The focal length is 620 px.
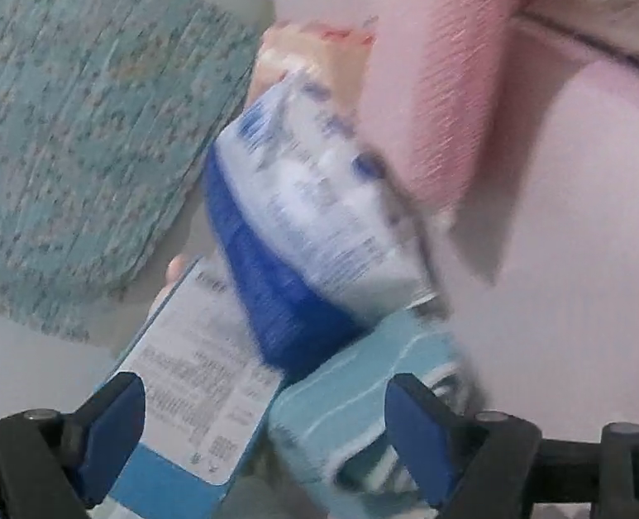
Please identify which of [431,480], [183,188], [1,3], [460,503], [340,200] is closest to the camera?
[460,503]

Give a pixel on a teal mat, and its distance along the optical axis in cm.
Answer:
[38, 110], 165.6 cm

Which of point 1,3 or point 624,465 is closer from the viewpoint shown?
point 624,465

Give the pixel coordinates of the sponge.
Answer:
(439, 85)

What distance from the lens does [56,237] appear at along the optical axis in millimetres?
1825

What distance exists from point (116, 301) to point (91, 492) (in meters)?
1.968

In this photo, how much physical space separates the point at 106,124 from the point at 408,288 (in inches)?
66.15

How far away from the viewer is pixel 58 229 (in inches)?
71.51

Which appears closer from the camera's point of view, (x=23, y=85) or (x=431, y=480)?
(x=431, y=480)

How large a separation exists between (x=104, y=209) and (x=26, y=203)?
0.256 meters

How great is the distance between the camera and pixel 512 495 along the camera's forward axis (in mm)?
74

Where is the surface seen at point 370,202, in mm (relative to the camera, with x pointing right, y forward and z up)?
(19, 230, 21)

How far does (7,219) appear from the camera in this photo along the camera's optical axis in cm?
177.1

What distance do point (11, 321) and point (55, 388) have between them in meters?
0.280

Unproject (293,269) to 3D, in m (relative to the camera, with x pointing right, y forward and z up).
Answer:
(-0.010, 0.243, -0.004)

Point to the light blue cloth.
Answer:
(360, 399)

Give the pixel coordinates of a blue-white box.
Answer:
[183,399]

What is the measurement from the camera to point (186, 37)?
5.437 feet

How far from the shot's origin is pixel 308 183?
0.243 metres

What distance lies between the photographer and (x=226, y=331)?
288mm

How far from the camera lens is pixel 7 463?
75 mm
